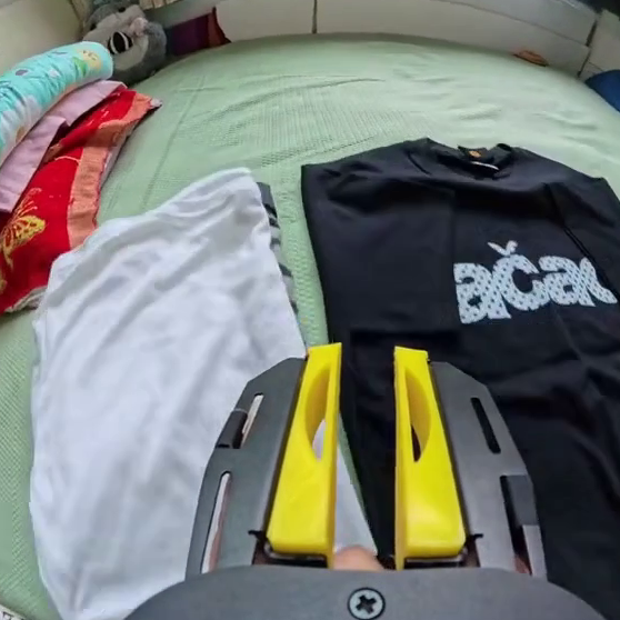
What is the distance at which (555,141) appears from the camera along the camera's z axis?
1.617ft

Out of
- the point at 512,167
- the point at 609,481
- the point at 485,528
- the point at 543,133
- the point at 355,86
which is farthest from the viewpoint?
the point at 355,86

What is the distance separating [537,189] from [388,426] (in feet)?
1.315

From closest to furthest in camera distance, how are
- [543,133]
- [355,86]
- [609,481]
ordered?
[609,481] → [543,133] → [355,86]

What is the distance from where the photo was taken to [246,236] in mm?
282

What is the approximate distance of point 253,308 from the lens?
0.249 meters

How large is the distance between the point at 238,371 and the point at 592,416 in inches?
13.57

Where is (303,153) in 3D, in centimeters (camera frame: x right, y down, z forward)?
(-1.7, -23.9, 45.9)

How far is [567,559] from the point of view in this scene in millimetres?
157

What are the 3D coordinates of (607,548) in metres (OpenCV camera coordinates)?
(0.286, 0.226, 0.148)

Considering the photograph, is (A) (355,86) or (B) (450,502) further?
(A) (355,86)

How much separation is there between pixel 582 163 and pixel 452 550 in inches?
29.23

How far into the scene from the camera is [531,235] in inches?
13.49

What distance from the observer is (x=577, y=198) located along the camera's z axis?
0.358 metres

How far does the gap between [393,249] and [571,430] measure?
0.269 m

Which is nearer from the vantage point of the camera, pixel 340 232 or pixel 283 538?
pixel 283 538

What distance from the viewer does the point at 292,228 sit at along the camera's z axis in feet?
1.201

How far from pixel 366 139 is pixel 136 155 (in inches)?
17.93

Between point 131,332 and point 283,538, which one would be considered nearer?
point 283,538

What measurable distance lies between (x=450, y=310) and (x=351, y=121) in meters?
0.410

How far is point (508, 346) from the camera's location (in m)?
0.270

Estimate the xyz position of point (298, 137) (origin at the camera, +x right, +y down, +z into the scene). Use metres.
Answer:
(-0.029, -0.289, 0.495)

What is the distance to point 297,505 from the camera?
0.064 meters
